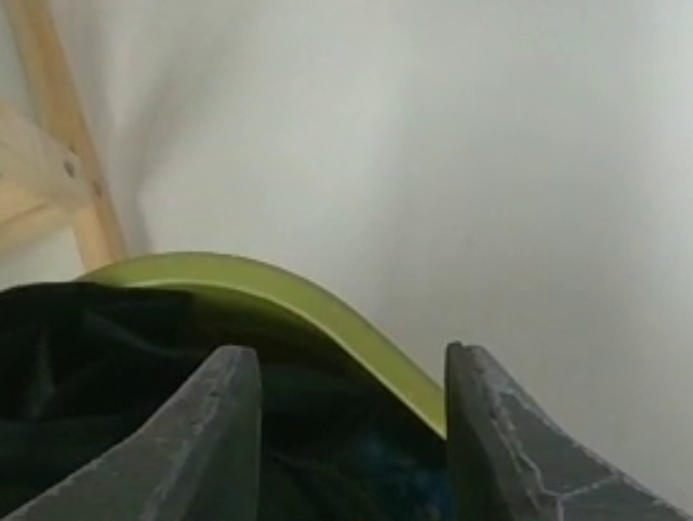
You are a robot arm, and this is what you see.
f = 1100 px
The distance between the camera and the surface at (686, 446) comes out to 0.398 meters.
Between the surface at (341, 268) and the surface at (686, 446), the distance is 0.150 meters.
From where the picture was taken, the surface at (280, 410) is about 0.291 meters away.
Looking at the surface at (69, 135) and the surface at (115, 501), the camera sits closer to the surface at (115, 501).
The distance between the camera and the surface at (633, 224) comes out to 0.424 meters.
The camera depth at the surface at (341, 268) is 0.448 meters.
